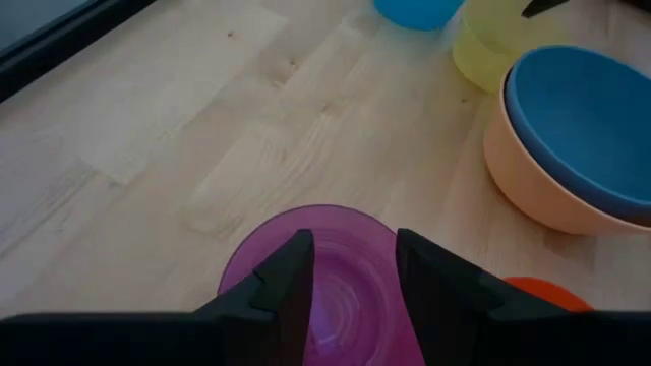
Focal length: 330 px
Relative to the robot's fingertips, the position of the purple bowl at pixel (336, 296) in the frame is lower.
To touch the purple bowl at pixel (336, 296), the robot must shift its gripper 0.5 cm to the left, 9.1 cm down and 8.8 cm forward.
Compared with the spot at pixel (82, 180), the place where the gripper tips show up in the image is lower.
